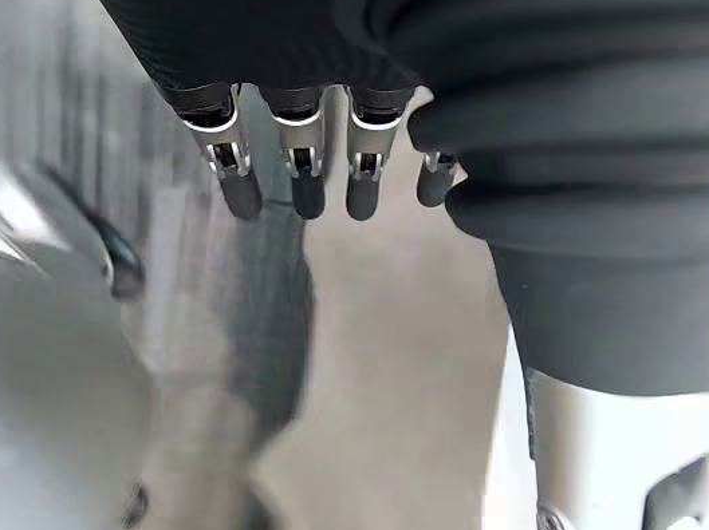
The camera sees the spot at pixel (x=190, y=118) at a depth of 5in.
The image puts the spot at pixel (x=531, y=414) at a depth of 3in.
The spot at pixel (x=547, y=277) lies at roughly 2in from the camera.
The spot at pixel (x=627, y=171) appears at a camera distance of 2in.
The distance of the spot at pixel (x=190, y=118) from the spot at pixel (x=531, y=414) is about 5in.
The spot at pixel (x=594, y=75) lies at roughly 2in from the camera.
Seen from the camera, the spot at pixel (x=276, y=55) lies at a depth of 3in.
